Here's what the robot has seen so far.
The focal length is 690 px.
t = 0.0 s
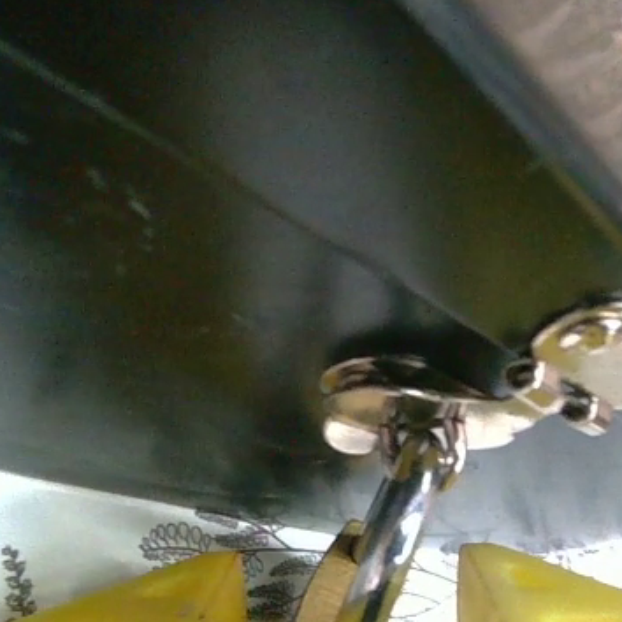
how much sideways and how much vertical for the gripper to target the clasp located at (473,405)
Right: 0.5 inches and up: 1.2 inches.

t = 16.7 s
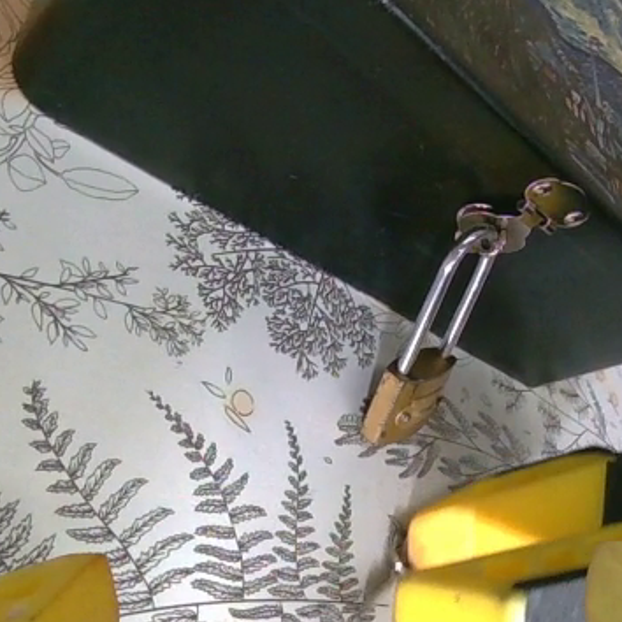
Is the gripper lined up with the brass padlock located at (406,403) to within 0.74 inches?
Nope.

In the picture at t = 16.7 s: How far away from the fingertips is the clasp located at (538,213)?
4.9 inches.

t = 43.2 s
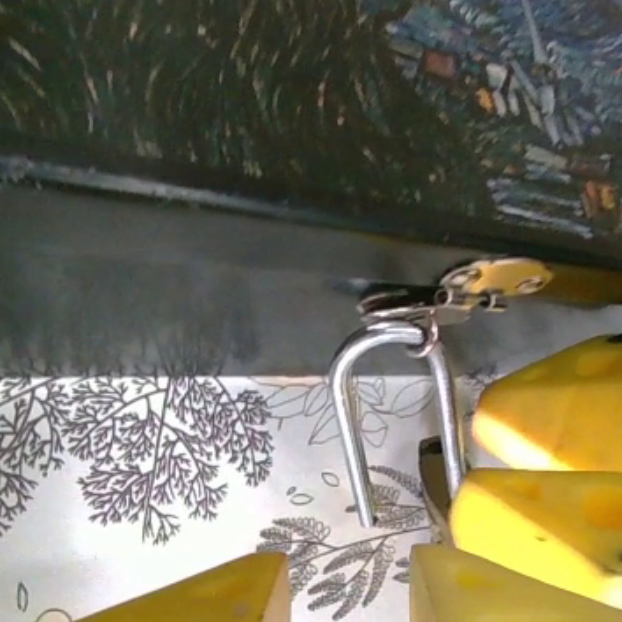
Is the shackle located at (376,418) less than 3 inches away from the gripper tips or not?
Nope.

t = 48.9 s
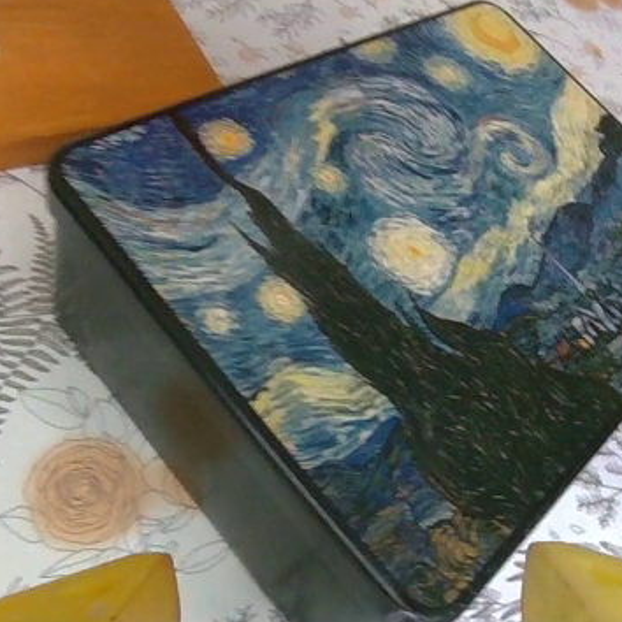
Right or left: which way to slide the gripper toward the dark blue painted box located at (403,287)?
Right.

